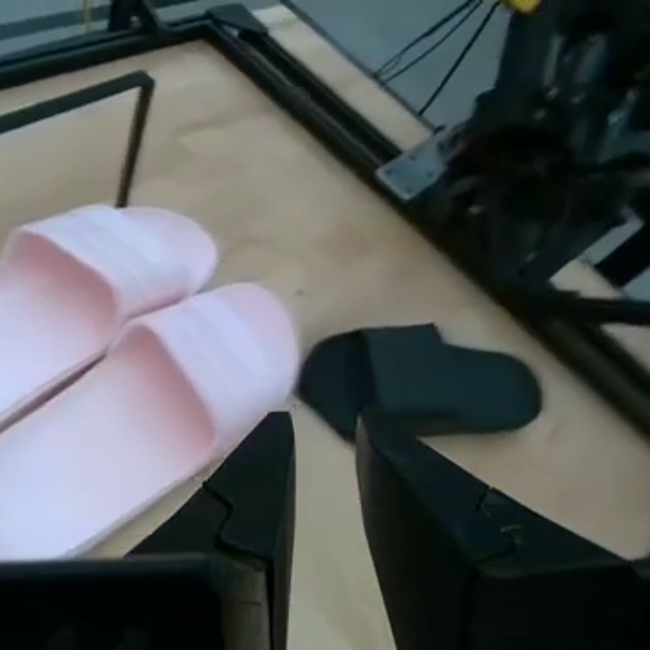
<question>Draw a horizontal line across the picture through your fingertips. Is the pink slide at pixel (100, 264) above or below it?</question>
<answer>Above.</answer>
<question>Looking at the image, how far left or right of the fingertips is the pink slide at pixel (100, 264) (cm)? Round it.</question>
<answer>11 centimeters left.</answer>
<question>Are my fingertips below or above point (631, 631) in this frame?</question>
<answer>Above.</answer>
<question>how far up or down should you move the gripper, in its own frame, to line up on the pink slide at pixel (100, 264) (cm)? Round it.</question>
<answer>3 centimeters down.</answer>
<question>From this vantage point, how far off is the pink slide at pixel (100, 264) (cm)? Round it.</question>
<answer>35 centimeters.</answer>
